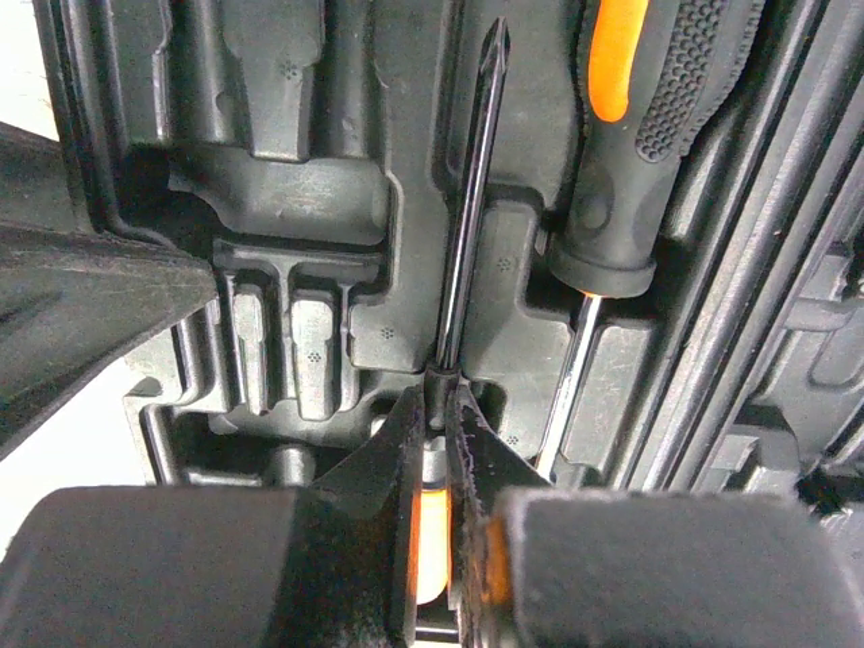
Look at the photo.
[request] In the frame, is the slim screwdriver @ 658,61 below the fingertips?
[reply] no
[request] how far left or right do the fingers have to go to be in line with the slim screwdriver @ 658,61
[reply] right by 3 cm
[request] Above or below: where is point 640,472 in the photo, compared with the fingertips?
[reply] below
